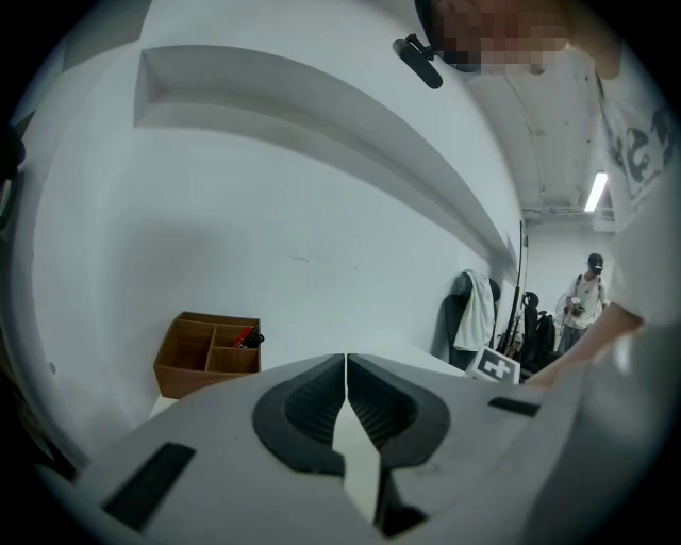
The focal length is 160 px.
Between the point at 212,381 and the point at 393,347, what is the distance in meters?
0.604

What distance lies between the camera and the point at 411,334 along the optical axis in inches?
26.39

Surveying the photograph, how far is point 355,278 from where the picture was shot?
498mm

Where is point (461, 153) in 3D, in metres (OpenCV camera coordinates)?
(0.512, -0.505, 0.501)

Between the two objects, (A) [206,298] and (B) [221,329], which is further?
(A) [206,298]

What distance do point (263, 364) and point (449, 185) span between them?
3.183 feet

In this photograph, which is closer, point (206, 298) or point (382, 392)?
point (382, 392)

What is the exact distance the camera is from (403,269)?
0.601 meters

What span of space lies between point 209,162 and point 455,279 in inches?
46.95

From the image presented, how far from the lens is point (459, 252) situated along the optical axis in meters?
0.838

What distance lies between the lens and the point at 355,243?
48.8 centimetres

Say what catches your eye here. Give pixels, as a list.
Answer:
- box (206,352)

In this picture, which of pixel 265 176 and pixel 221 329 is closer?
pixel 221 329

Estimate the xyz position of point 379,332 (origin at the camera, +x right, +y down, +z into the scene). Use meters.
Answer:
(0.140, 0.229, 0.570)

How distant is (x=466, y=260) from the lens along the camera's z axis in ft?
2.966

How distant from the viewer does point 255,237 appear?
0.356m

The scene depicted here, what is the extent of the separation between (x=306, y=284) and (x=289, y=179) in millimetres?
286

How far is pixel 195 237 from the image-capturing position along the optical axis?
288mm
